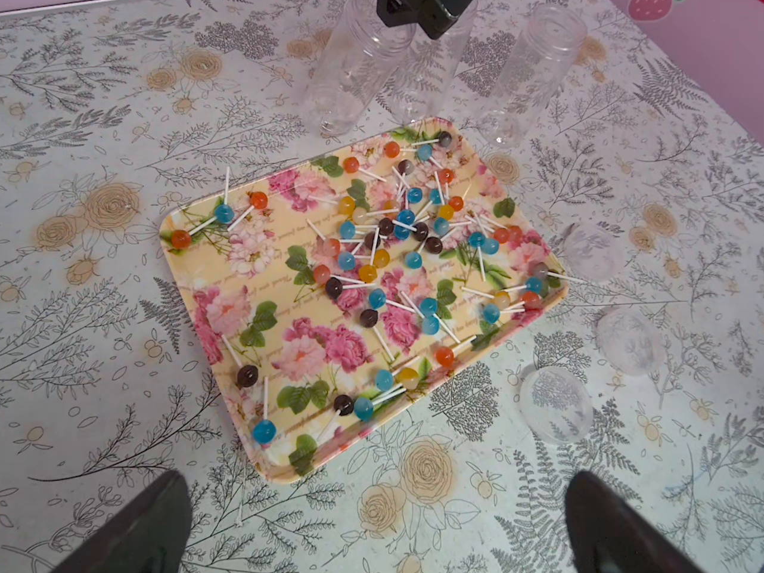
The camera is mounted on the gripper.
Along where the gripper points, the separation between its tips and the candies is twenty-three centimetres.
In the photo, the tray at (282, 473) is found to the left of the gripper.
